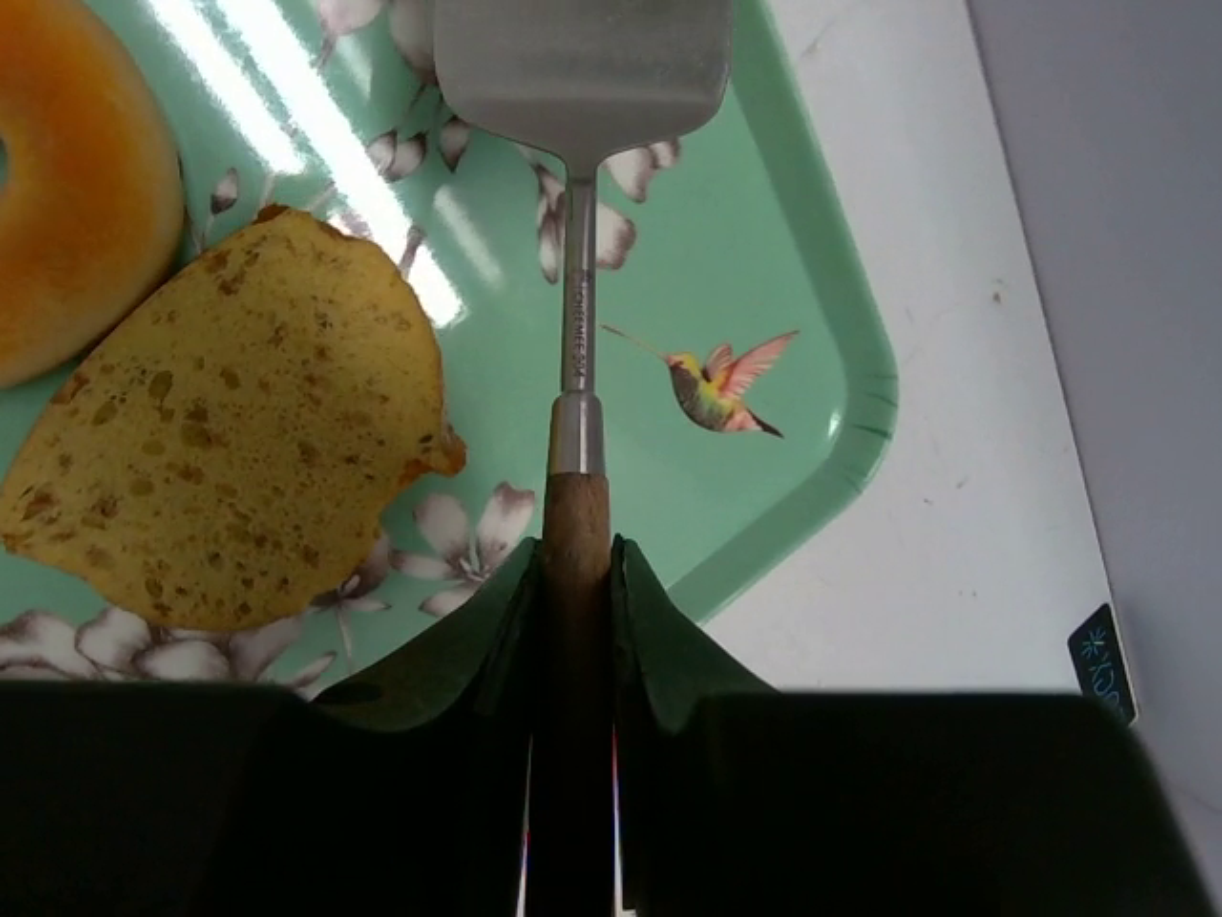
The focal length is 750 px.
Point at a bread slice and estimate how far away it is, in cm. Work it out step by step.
Location: (230, 430)
Opposite edges: (92, 586), (407, 282)
Span in the image = √((407 − 92)² + (586 − 282)²) = 438 px
True span ≈ 10.8 cm
Depth = focal length × true span ÷ span in the image = 750 × 10.8 ÷ 438 = 18.5 cm
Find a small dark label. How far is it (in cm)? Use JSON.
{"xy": [1104, 661], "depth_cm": 43.1}
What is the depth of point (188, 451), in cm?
18.1
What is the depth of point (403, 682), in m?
0.077
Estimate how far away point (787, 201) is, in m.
0.252
